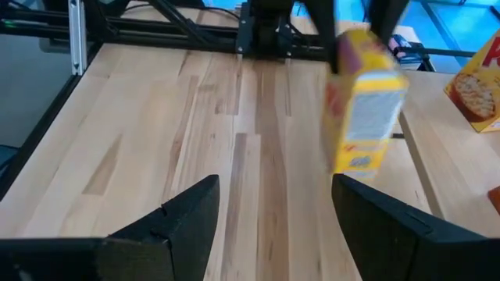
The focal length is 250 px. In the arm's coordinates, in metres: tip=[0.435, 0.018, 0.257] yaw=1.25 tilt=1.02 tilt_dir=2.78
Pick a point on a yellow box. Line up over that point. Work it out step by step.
Yellow box: pixel (361, 97)
Going straight down, the gripper lands: below the image
Offset right in the image: about 0.067 m
Offset up in the image: about 0.081 m
Image right, in the arm's axes = (cos(yaw), sin(yaw)) = (cos(1.25), sin(1.25)) = (0.315, 0.949)
Image up, in the arm's axes = (-sin(yaw), cos(yaw)) = (-0.949, 0.315)
Move = offset right * image right + offset up * image up = 0.067 * (0.315, 0.949) + 0.081 * (-0.949, 0.315) = (-0.056, 0.089) m
Target = tip + move = (0.435, 0.018) + (-0.056, 0.089) = (0.379, 0.107) m
Distance to move = sqrt((-0.056)^2 + 0.089^2) = 0.105 m
Already lined up (within 0.02 m)? 0.105 >= 0.02, so no
